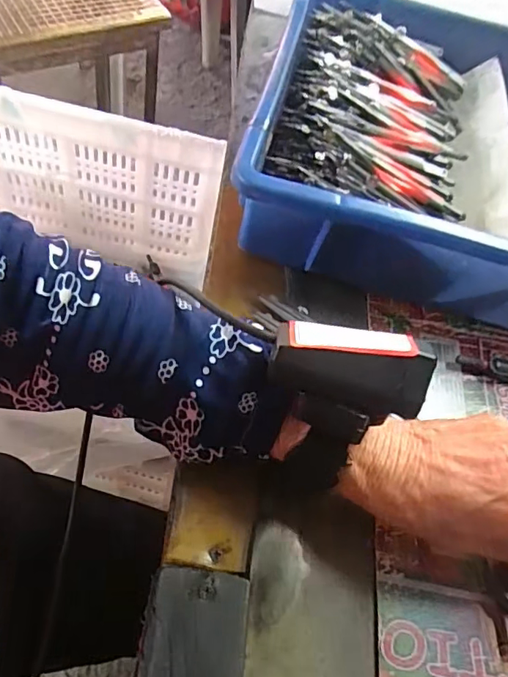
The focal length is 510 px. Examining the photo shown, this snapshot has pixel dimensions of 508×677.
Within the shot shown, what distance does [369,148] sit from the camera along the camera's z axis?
36.8 cm

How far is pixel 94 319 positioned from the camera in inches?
9.69

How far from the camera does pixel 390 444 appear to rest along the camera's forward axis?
261 millimetres

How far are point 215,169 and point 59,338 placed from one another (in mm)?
473

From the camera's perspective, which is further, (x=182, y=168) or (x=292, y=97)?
(x=182, y=168)

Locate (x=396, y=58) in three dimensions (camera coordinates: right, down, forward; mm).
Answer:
(108, -217, 433)

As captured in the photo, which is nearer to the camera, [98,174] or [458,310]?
[458,310]

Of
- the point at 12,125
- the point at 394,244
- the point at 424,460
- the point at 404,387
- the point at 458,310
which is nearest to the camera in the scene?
the point at 404,387

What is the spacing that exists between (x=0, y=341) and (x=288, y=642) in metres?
0.214

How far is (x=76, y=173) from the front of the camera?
2.251 ft

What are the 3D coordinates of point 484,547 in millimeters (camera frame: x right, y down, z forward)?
(112, 104, 256)

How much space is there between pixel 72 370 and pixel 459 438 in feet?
0.653

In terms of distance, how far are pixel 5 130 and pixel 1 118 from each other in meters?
0.017

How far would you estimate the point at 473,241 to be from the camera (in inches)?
12.93

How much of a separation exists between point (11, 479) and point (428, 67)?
50.3 centimetres

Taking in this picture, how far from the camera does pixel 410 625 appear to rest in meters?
0.269

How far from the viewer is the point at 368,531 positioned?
0.954ft

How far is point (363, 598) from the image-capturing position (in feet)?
0.892

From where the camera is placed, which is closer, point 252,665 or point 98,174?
point 252,665

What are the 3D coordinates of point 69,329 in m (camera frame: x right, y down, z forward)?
(-0.092, -0.004, 0.241)

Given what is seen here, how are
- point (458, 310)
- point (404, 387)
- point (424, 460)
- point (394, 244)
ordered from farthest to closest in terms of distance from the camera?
point (458, 310), point (394, 244), point (424, 460), point (404, 387)

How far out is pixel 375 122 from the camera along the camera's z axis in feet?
1.259

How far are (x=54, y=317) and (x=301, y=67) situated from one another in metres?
0.287
